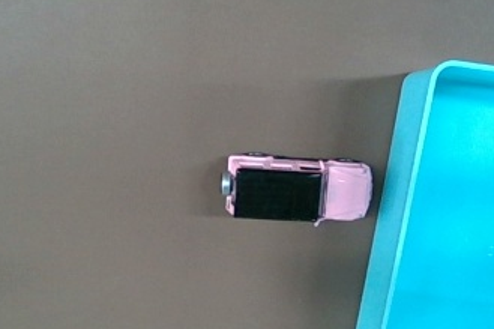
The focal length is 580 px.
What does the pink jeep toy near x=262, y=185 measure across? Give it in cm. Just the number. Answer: 5.3
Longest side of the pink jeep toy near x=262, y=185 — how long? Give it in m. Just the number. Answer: 0.127
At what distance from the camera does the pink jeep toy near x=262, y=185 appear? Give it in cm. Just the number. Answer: 47.8
